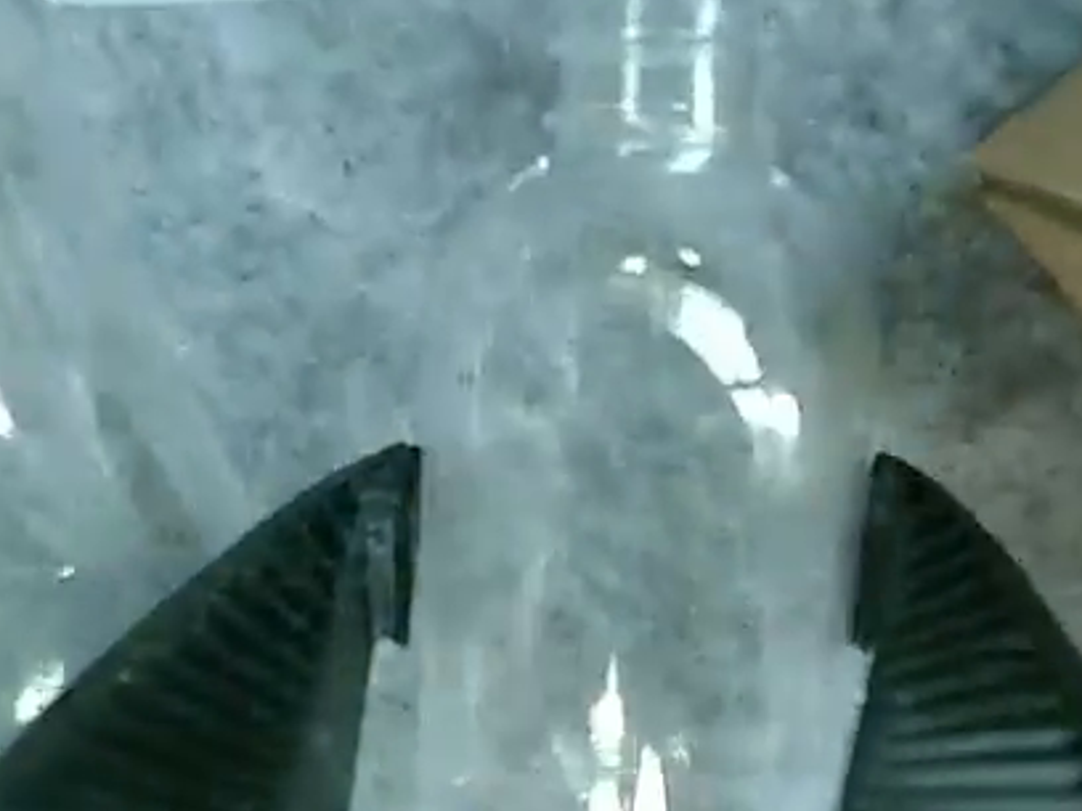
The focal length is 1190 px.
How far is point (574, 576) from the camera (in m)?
0.126
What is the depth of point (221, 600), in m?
0.100
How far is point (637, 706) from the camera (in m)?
0.128
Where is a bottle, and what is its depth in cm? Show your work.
Pixel: (648, 377)
Endpoints: (424, 442), (869, 452)
Size in the image = √((869 - 424)² + (452 - 442)²) = 445 px
True size ≈ 4.7 cm
Depth = focal length × true size / size in the image = 1190 × 4.7 / 445 = 12.6 cm
